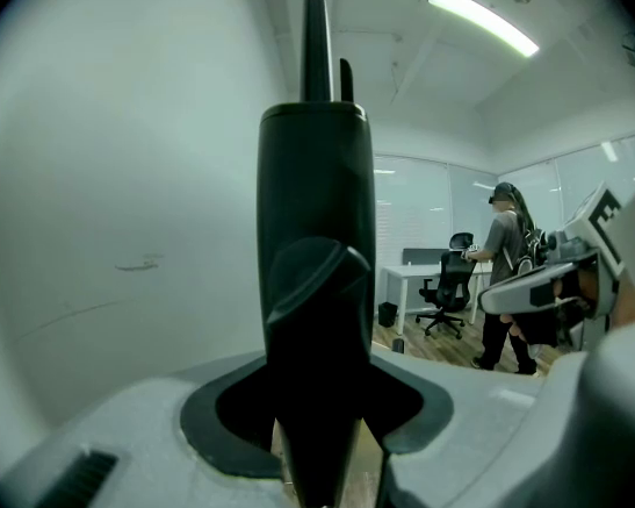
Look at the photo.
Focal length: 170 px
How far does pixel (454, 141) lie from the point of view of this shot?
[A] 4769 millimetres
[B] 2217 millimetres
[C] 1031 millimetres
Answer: B
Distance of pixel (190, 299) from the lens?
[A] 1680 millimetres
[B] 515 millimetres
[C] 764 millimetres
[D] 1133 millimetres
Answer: B
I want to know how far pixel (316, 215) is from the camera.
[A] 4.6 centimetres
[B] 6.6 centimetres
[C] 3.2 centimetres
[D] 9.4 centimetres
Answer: B
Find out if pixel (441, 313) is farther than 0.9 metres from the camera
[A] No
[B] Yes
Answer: B
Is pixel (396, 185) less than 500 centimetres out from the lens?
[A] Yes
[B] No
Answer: A
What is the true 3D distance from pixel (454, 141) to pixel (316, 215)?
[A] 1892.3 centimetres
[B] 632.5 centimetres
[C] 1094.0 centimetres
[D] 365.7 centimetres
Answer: D
